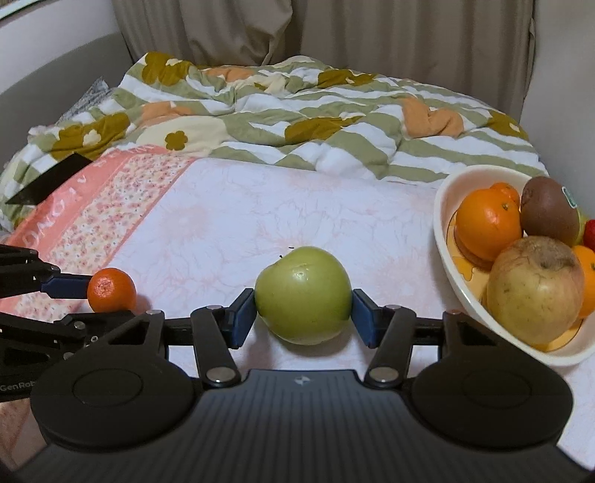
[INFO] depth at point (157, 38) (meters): 1.125
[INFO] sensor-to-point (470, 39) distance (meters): 0.864
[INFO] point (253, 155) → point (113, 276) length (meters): 0.518
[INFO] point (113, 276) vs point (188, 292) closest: point (113, 276)
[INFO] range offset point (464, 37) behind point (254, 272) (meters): 0.667
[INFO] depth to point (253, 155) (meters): 0.627
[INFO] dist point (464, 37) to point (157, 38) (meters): 1.576
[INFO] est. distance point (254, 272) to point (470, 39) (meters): 1.375
